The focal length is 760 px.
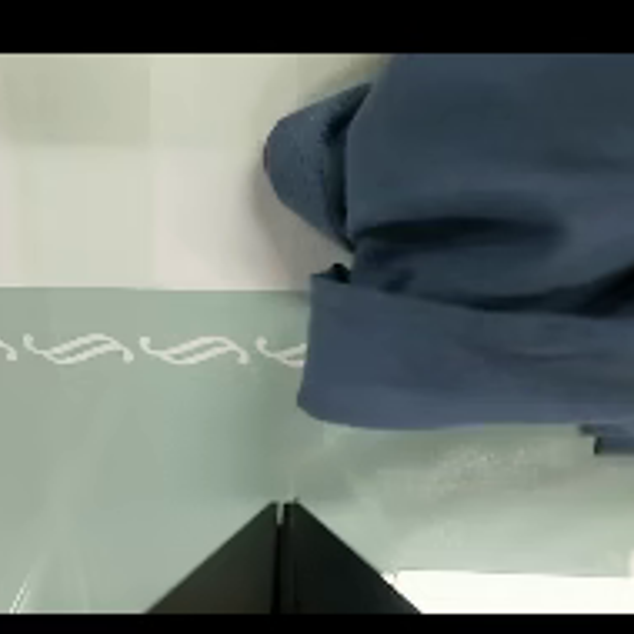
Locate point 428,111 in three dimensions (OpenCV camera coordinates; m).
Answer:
(0.028, -0.051, 0.198)

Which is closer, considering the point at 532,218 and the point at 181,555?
the point at 532,218

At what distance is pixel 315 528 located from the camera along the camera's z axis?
171 mm

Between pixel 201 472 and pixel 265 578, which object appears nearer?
pixel 265 578

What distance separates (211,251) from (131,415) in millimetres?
61

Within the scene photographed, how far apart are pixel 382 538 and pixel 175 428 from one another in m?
0.09

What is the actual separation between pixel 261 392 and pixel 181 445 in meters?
0.03

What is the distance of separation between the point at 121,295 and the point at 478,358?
11.2 cm

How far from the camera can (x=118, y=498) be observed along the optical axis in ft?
0.84

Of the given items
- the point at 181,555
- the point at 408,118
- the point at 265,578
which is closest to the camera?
the point at 265,578

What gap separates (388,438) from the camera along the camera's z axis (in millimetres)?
259

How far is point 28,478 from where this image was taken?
0.827 feet

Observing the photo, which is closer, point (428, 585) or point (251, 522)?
point (251, 522)

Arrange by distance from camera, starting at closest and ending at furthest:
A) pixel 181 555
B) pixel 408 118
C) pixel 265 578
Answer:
pixel 265 578 → pixel 408 118 → pixel 181 555

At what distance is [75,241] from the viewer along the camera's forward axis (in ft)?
0.76

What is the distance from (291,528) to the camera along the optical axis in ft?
0.56

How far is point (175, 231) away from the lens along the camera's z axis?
0.767ft

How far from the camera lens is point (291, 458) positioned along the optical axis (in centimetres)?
25.7

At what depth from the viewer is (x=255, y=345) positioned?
0.24m

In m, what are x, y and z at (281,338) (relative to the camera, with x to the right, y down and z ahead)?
(-0.011, 0.007, 0.246)

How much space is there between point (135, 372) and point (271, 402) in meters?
0.05

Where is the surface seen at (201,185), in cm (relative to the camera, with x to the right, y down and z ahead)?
(-3.4, -3.9, 23.1)

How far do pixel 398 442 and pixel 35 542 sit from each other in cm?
13.2
